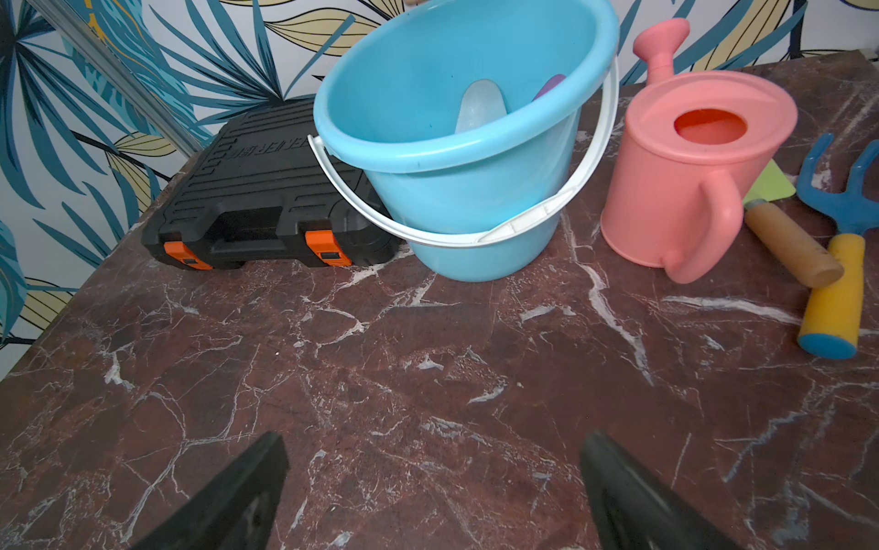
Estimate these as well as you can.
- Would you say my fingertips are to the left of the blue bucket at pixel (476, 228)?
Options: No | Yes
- Yes
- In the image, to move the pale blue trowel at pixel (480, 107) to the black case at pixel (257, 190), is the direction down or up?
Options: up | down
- down
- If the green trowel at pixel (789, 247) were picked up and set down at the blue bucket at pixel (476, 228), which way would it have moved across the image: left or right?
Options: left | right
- left
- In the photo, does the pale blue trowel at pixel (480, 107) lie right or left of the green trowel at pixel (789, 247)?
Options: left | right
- left
